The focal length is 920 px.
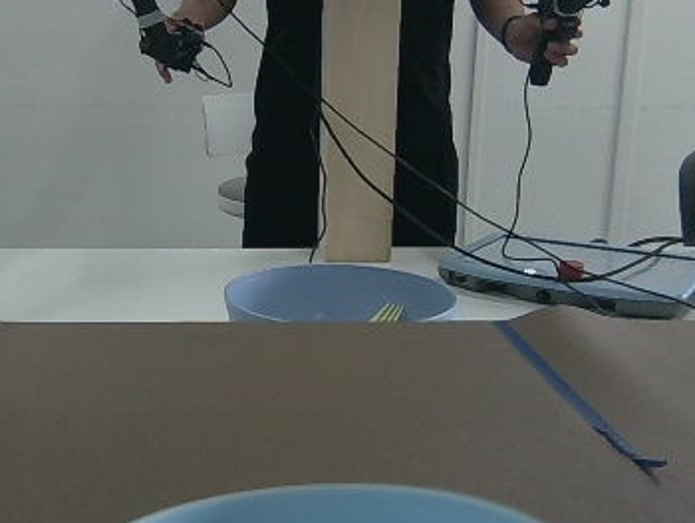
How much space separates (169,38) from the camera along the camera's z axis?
1.45 metres

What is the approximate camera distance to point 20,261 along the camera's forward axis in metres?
1.23

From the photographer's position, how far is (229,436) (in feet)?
1.58

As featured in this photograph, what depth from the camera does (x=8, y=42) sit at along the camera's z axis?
2313 mm

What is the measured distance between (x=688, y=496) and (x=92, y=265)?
92.7cm

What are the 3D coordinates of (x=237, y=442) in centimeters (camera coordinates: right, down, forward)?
(-5.7, 9.4, 47.6)

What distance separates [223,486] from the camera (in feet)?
1.41

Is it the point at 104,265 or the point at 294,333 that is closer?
the point at 294,333

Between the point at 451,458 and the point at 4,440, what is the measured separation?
0.750 ft

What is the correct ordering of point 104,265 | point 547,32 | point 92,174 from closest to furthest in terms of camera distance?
point 104,265 < point 547,32 < point 92,174

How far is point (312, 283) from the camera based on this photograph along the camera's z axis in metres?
0.86

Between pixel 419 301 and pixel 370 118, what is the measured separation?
47.2 centimetres

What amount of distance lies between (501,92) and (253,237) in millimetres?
1174

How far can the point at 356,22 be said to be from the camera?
4.004ft

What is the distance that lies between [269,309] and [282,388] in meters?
0.28

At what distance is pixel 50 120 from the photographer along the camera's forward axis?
93.73 inches

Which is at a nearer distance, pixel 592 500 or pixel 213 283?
pixel 592 500

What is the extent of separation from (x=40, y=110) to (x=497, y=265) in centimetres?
163.1

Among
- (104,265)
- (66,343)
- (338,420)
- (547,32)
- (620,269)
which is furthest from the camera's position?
(547,32)

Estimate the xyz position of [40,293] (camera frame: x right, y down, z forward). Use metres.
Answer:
(-0.371, 0.039, 1.089)

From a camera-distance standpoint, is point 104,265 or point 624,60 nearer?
point 104,265

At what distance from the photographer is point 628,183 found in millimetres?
2729

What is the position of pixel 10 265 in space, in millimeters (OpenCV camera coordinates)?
(-453, 5, 1207)
